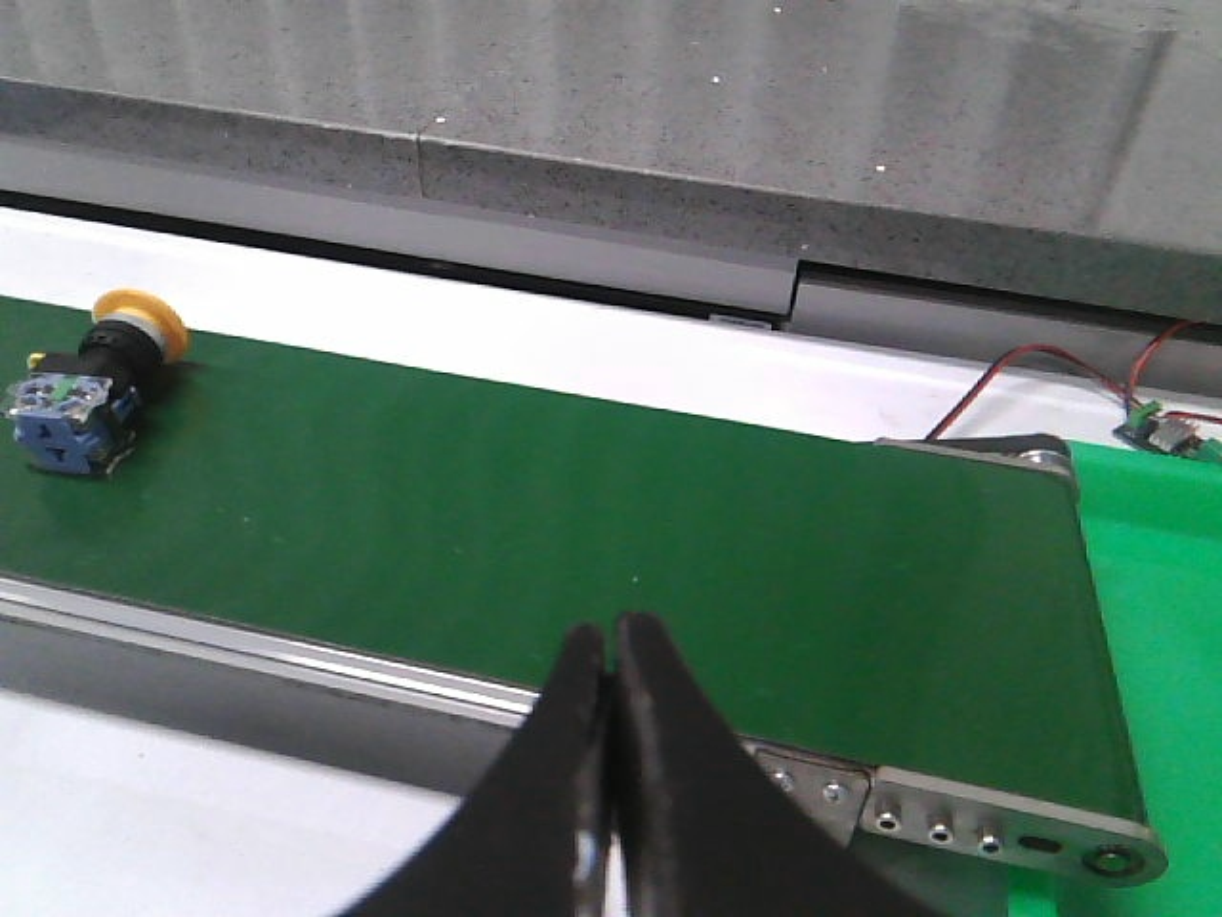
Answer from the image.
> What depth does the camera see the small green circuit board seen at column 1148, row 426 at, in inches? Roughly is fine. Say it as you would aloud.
Twenty inches
